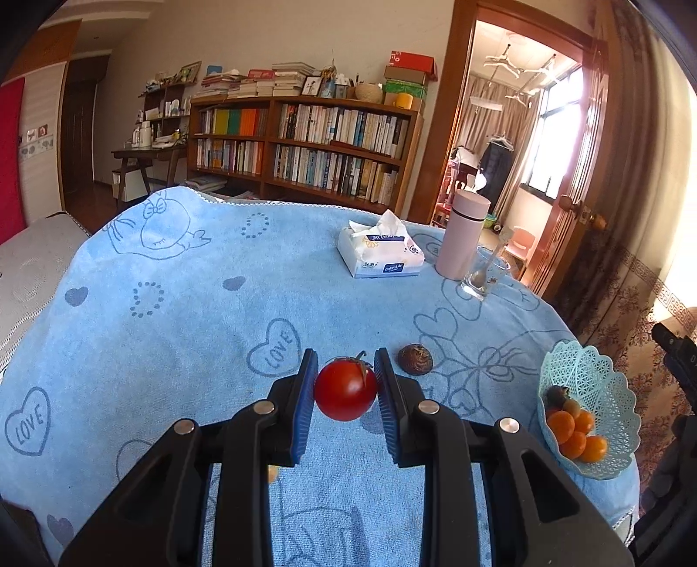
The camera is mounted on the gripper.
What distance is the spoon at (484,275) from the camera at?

16.5 inches

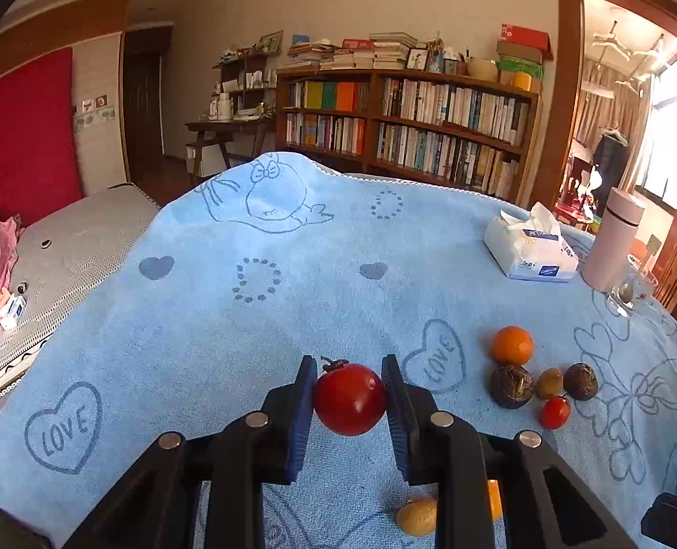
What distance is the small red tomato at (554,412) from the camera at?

6.5 inches

